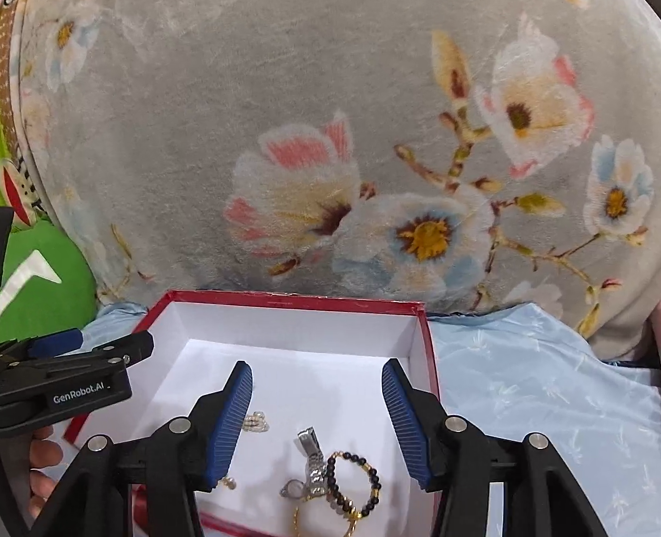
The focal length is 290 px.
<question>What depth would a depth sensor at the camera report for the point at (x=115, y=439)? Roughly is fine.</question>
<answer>219 mm.</answer>
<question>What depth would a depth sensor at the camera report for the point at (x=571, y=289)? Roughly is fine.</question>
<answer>351 mm.</answer>
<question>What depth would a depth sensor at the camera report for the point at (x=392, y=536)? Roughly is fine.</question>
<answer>172 mm.</answer>
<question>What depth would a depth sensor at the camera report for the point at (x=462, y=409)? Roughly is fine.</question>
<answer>294 mm.</answer>
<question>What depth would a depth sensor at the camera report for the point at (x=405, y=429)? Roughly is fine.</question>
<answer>81 mm.</answer>
